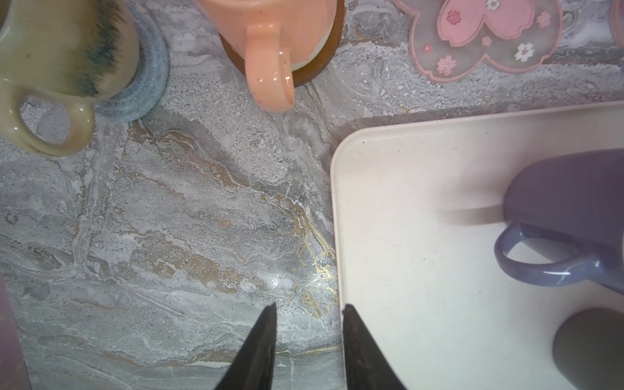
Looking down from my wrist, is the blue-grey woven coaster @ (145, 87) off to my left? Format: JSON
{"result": true}
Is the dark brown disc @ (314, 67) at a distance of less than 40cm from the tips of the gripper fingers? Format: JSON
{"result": true}
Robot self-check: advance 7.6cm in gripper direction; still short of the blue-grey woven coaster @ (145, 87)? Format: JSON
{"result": true}
